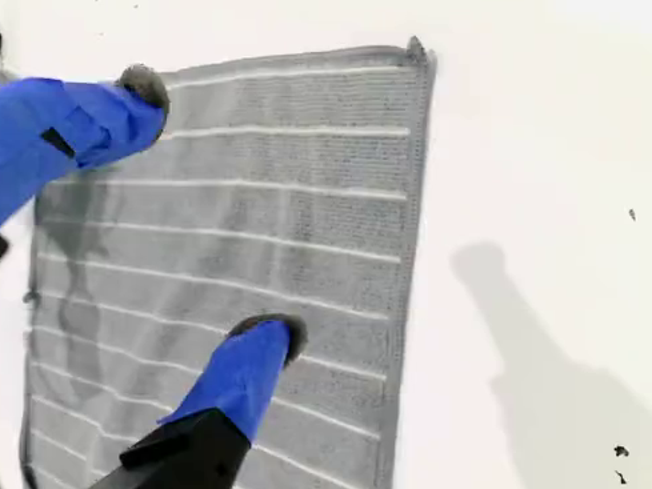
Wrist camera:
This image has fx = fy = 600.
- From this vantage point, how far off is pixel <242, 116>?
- About 0.283 m.
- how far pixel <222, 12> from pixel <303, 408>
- About 0.188 m.
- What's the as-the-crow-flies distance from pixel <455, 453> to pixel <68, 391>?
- About 0.274 m.
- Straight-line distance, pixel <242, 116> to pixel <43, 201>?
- About 0.204 m.
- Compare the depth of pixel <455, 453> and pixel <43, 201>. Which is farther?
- Pixel <43, 201>.
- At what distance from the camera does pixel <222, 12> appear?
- About 0.290 m.
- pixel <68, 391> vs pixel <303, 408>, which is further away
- Pixel <68, 391>.
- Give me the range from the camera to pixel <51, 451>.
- About 0.403 m.
